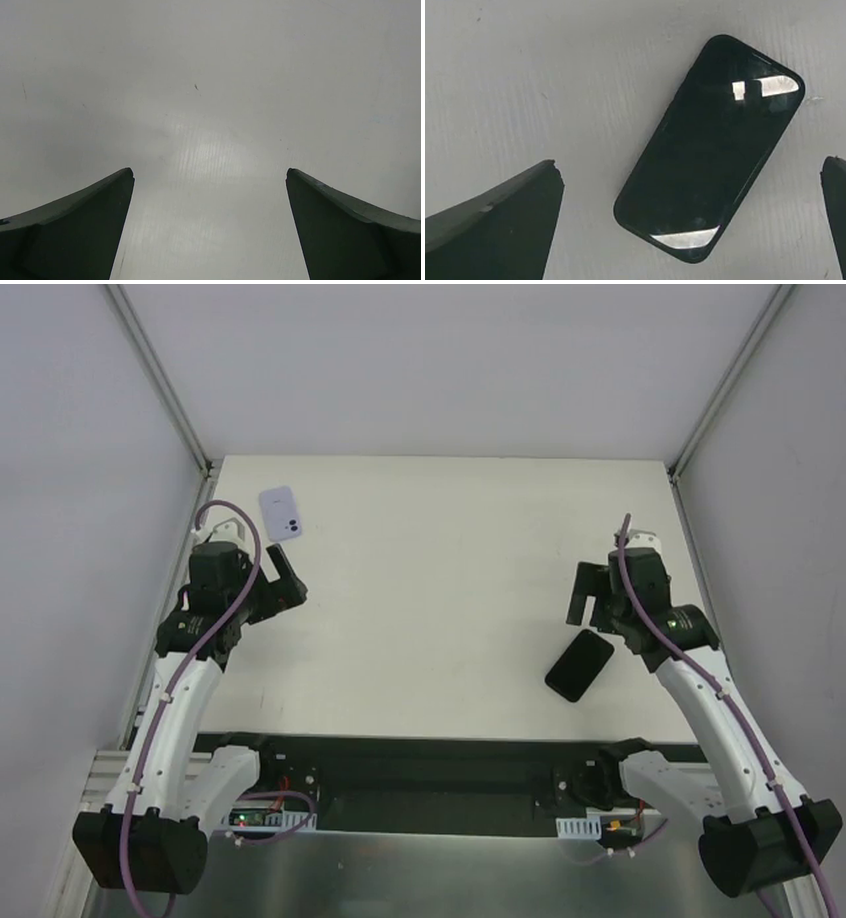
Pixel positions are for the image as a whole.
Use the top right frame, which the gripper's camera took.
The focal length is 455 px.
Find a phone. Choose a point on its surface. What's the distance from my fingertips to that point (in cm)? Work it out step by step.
Where the fingertips would meet: pixel (691, 167), depth ≈ 14.9 cm
Phone: pixel (709, 147), depth ≈ 31.1 cm
Forward = object depth - fingertip depth = 31.1 - 14.9 = 16.2 cm
Right of the fingertips ≈ 1.1 cm
Down from the fingertips ≈ 0.6 cm
Distance = √(forward² + right² + down²) = √(16.2² + 1.1² + 0.6²) = 16.2 cm
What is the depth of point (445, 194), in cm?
32.2
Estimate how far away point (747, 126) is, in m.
0.31
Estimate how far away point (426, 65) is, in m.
0.31
